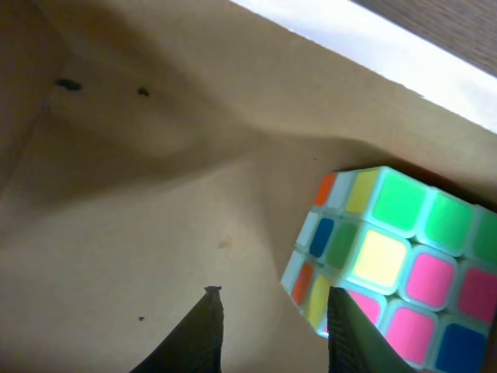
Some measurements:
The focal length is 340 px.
Needed: the hand-frame displacement taking the fingertips to the multicoloured puzzle cube. I need it in cm. Digits only. Positive means right and down and forward.
4.4, -1.0, 1.7
